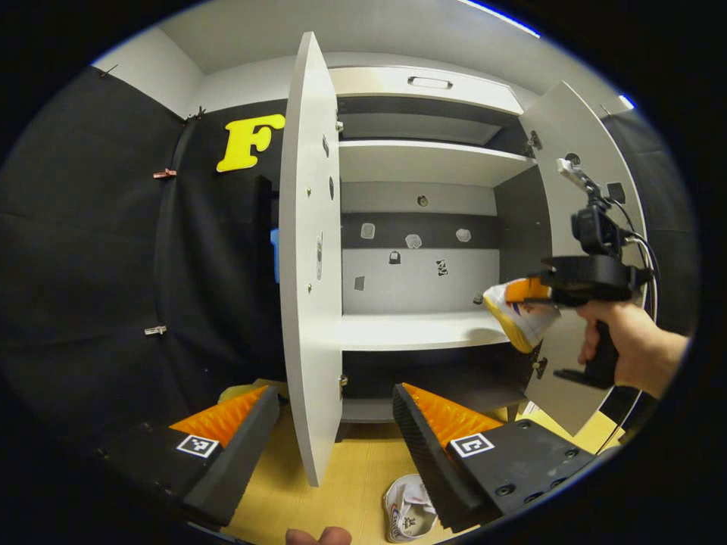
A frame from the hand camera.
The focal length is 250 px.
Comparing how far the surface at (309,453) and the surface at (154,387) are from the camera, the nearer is the surface at (309,453).
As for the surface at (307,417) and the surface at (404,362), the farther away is the surface at (404,362).
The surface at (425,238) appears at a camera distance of 69.0 cm.
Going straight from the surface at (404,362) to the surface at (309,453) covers 53.1 cm.
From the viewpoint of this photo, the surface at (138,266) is 59.4 cm away.
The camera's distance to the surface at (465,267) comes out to 69.3 cm.
